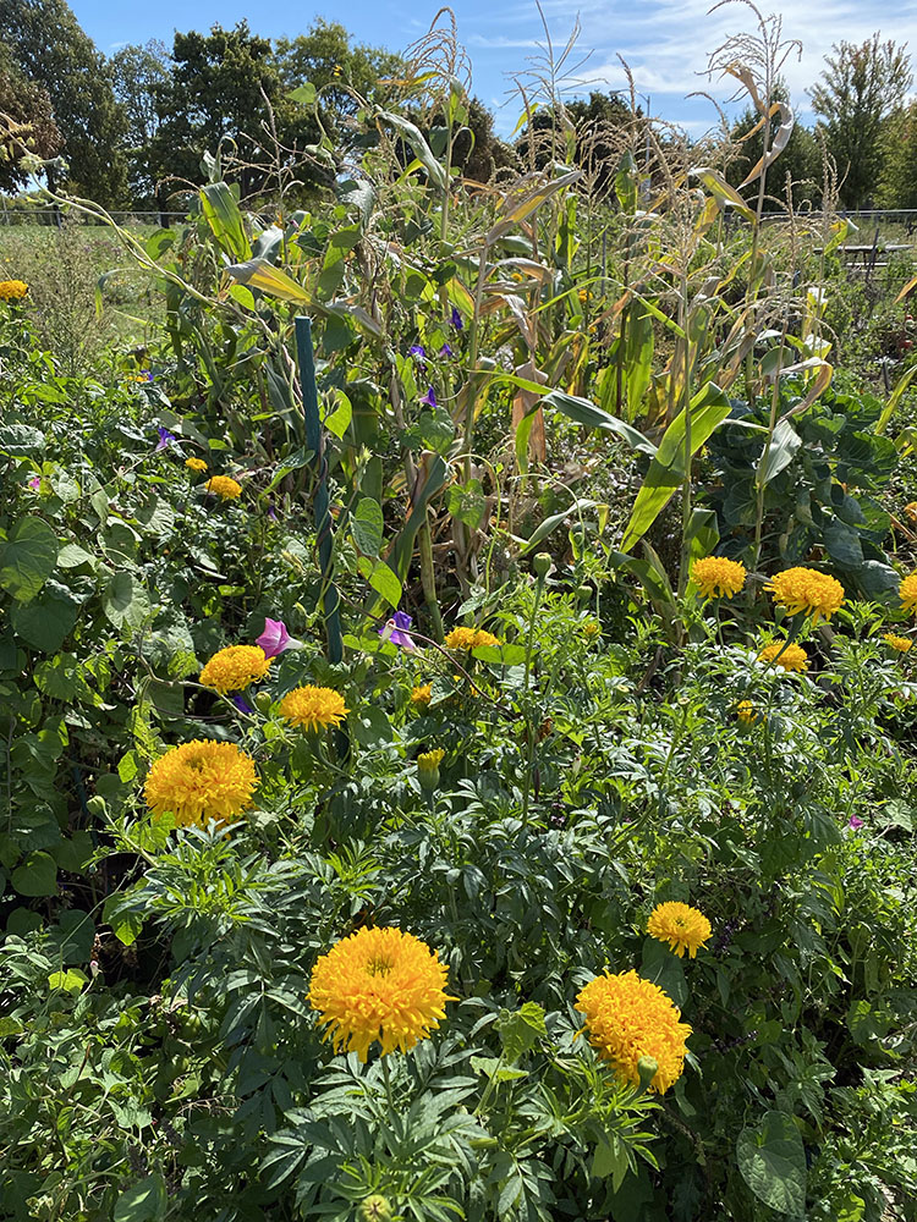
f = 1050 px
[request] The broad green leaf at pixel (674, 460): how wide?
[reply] 0.3 ft
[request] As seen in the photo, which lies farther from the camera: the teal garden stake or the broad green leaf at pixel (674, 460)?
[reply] The broad green leaf
